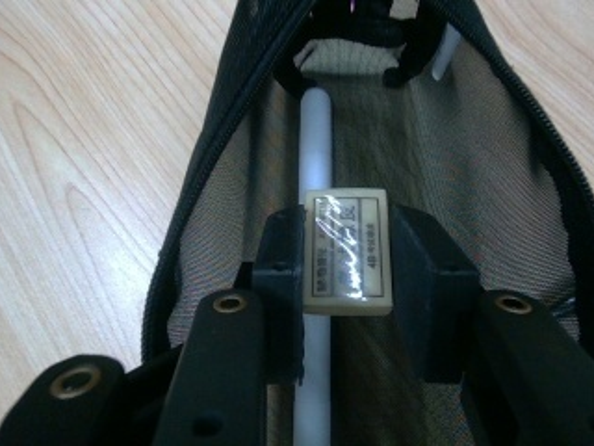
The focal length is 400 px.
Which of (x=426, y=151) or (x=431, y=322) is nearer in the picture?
(x=431, y=322)

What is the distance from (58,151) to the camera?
0.177 metres

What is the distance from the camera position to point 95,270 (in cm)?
16.3

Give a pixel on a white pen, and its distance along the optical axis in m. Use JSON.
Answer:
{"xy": [316, 158], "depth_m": 0.159}

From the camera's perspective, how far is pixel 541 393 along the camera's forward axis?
1.99 inches

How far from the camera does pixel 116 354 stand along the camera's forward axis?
0.507 feet

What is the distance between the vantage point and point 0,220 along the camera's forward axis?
0.171 meters

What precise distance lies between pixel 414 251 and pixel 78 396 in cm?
6.4

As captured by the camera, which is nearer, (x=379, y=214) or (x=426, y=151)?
(x=379, y=214)

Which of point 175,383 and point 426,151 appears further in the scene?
point 426,151

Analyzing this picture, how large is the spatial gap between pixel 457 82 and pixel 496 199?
54 millimetres

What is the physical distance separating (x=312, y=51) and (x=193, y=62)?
55 mm

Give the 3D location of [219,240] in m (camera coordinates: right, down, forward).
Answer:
(-0.030, 0.007, 0.160)

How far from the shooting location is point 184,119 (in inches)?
6.94

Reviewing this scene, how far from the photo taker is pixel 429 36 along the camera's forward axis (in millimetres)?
145

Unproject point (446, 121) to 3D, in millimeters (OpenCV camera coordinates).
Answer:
(63, -43, 168)

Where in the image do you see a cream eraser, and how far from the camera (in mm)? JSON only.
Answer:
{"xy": [346, 246], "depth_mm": 106}

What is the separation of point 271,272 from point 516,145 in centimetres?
13.6

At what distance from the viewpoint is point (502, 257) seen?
0.153 m
